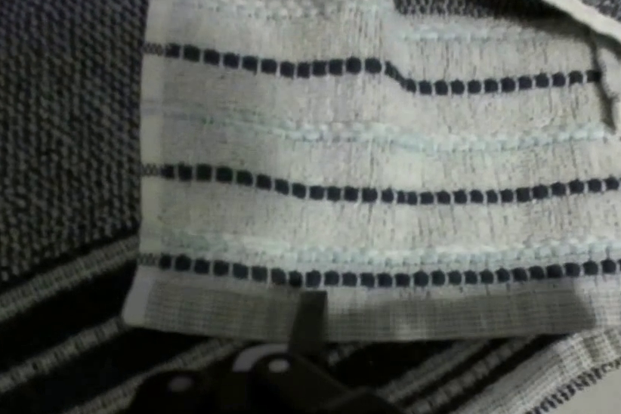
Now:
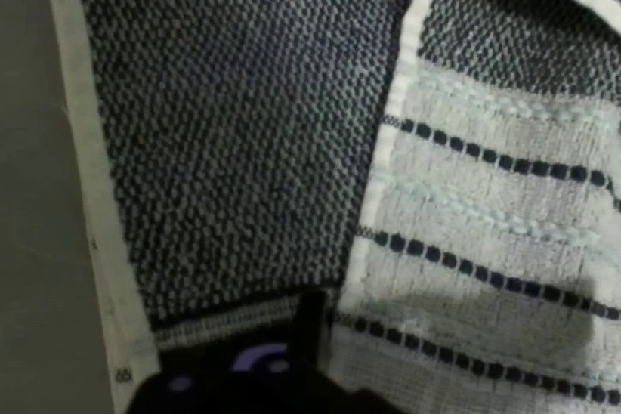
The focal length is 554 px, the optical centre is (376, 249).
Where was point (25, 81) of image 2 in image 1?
out of view
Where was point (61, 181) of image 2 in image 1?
out of view
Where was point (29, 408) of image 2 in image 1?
out of view
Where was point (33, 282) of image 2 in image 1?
out of view
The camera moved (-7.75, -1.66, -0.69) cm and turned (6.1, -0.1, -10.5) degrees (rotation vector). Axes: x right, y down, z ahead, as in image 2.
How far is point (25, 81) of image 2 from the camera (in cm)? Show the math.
Same point in image 1: out of view, so can't triangulate
Estimated depth ≈ 17.1 cm
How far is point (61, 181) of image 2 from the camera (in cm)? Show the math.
Same point in image 1: out of view, so can't triangulate
Estimated depth ≈ 16.8 cm
